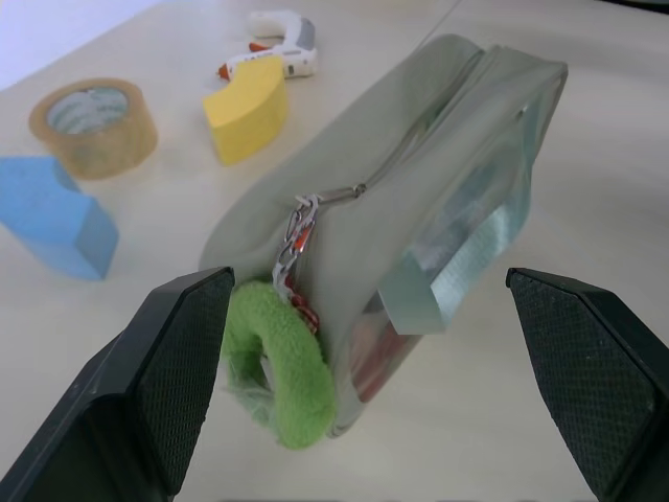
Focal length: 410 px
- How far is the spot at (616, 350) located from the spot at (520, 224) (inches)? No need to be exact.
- 9 in
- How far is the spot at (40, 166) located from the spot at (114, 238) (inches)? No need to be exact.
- 3 in
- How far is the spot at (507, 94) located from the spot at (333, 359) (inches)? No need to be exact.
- 6 in
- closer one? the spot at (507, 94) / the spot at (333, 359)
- The spot at (333, 359)
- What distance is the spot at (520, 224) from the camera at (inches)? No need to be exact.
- 11 in
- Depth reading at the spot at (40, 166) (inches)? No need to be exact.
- 14 in
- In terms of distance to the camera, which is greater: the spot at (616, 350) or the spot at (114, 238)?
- The spot at (114, 238)
